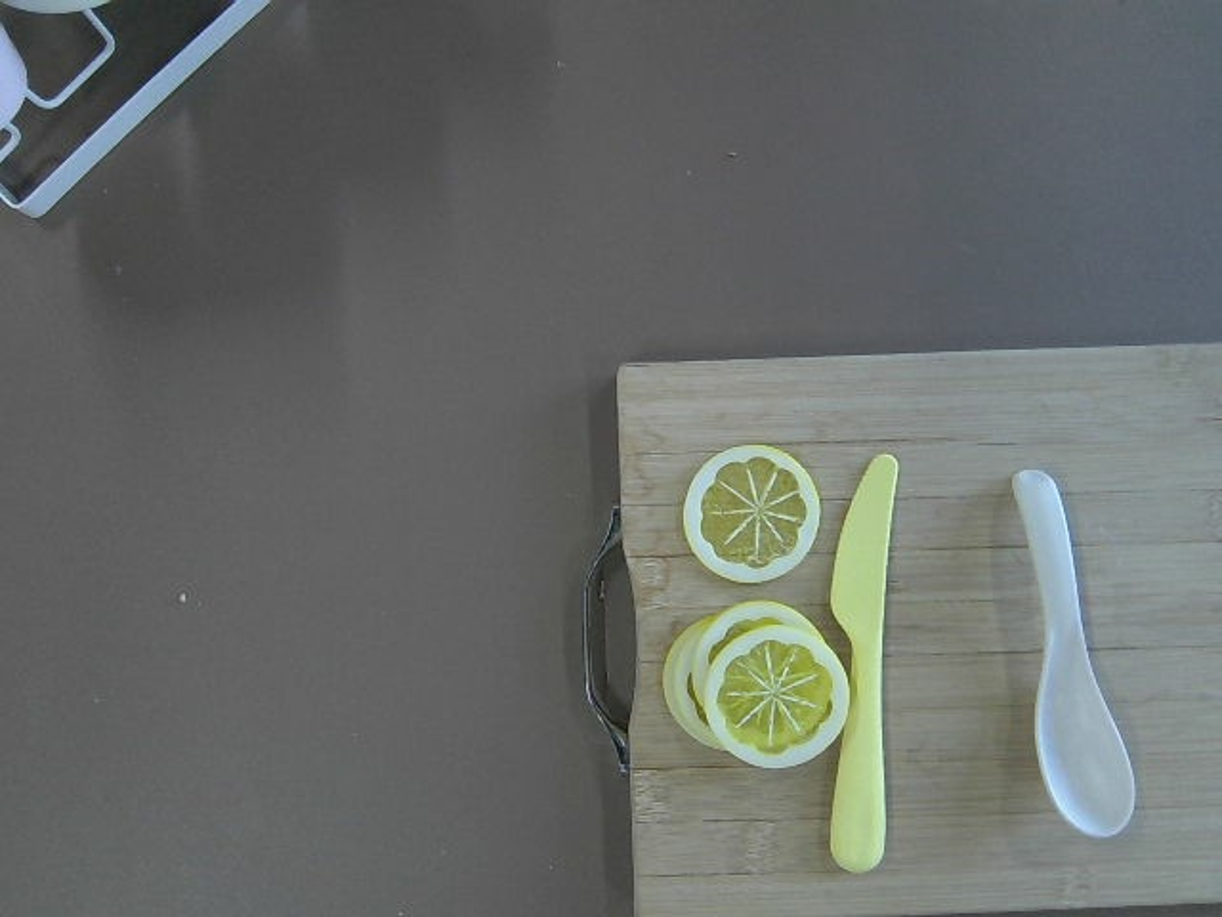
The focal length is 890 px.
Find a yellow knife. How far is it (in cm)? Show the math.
Pixel: (863, 671)
Endpoints: (851, 872), (866, 469)
Span in the image = sqrt((866 - 851)**2 + (872 - 469)**2) = 403 px
Real span ~ 16.7 cm
Depth = focal length * real span / span in the image = 890 * 16.7 / 403 = 36.9 cm
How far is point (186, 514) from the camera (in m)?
0.399
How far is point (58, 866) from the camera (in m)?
0.389
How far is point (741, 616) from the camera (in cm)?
36.8
